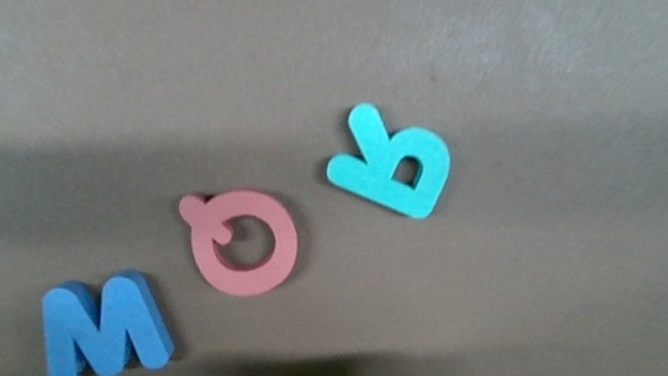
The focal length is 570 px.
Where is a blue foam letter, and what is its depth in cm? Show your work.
Pixel: (82, 335)
Edges: (46, 336), (160, 316)
Size in the image = sqrt((160 - 46)**2 + (336 - 316)**2) = 116 px
Physical size ~ 3.6 cm
Depth = focal length * physical size / size in the image = 570 * 3.6 / 116 = 17.7 cm
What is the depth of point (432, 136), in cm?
16.7
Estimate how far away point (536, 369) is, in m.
0.185
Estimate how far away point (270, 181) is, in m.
0.176
